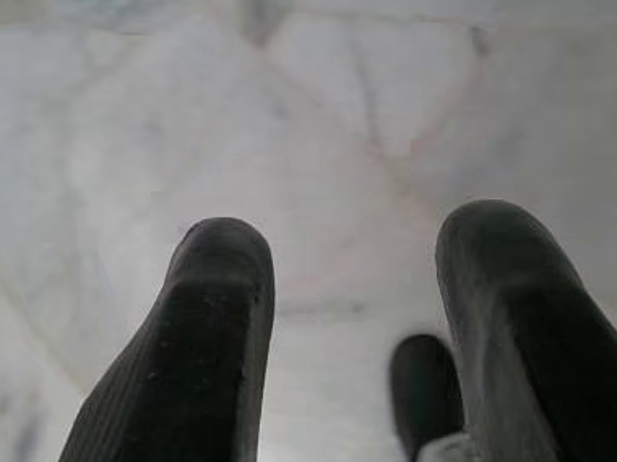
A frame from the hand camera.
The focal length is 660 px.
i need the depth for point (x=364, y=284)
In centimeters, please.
66.6
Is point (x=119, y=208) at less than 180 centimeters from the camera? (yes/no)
Yes.
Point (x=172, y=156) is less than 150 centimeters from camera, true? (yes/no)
Yes.
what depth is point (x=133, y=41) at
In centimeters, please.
72.0
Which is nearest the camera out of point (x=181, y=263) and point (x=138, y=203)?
point (x=181, y=263)
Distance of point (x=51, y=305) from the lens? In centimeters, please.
70.4
